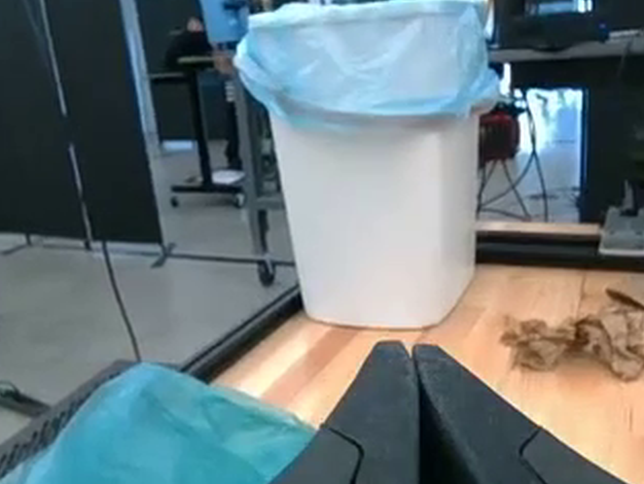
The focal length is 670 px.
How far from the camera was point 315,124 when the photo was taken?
0.558 metres

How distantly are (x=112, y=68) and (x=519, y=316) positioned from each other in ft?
9.989

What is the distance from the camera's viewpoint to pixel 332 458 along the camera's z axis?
0.216 ft

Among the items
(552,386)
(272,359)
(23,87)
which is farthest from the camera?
(23,87)

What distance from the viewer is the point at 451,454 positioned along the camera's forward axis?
0.075 m

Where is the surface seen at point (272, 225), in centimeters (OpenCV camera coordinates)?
(-26.0, -8.6, 362.2)

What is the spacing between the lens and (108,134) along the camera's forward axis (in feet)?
11.316

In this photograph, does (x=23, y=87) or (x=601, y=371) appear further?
(x=23, y=87)

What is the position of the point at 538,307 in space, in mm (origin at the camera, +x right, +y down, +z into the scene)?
(217, 66, 655)

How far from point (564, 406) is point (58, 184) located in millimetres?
3634

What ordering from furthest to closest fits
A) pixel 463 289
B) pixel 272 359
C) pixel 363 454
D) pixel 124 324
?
pixel 124 324
pixel 463 289
pixel 272 359
pixel 363 454

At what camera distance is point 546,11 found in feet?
3.985

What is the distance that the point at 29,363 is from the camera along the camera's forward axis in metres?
2.563

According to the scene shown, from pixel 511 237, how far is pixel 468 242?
0.174 m

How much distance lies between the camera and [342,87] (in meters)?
0.538

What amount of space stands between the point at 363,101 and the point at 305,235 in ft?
0.481

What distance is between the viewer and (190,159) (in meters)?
4.643

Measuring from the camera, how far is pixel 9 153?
3741 mm

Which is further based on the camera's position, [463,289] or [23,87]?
[23,87]

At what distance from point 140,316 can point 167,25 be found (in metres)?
2.058

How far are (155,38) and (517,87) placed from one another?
3416 millimetres

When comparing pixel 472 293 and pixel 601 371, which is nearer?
pixel 601 371

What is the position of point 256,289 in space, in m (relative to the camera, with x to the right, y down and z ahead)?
(-0.295, 0.218, 3.064)
